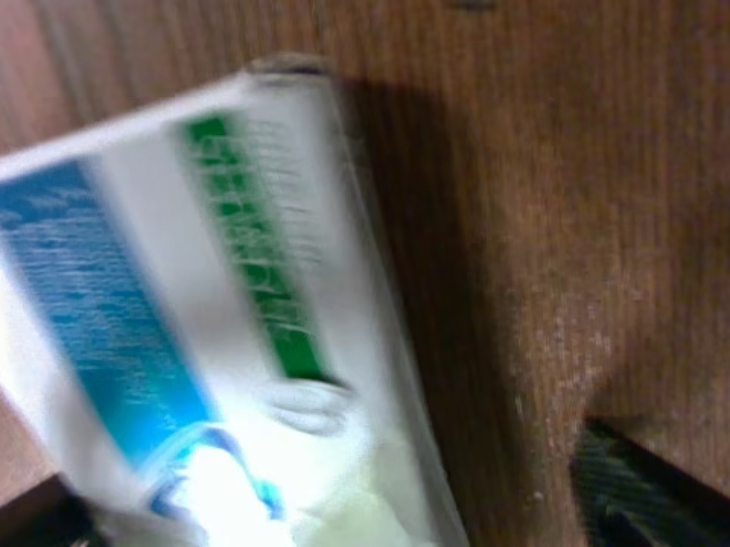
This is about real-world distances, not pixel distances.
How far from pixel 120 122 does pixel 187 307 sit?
3.4 centimetres

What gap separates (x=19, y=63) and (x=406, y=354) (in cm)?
7.9

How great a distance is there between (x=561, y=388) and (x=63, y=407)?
0.09 m

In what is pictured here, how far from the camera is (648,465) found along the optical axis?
7.3 centimetres

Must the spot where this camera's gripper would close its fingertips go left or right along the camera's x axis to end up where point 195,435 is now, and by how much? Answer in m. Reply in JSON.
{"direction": "left", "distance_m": 0.026}

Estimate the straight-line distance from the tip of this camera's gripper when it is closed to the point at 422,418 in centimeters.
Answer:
1.2

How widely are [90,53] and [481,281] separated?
2.84 inches

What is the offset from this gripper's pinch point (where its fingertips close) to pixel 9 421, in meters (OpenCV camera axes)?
(-0.074, -0.003, 0.007)

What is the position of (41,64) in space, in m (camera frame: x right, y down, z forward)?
(-0.050, -0.032, 0.076)

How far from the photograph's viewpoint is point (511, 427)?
97 millimetres

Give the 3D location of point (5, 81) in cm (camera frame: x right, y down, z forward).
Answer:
(-5.6, -3.0, 7.7)

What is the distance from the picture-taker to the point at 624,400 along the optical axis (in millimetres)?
94

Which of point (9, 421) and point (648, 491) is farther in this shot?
point (9, 421)

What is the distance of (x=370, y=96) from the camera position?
75 mm

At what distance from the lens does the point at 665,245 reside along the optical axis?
0.08 metres

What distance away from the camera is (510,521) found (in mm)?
106

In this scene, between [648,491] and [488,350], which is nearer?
[648,491]

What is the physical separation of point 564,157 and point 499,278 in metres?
0.02

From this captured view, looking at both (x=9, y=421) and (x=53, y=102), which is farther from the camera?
(x=9, y=421)

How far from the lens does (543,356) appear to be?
0.09m

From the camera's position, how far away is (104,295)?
0.07m

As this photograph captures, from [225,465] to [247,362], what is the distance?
20mm

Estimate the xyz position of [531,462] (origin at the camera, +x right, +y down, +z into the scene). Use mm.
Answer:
(34, 39, 100)

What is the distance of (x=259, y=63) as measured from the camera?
0.245 ft
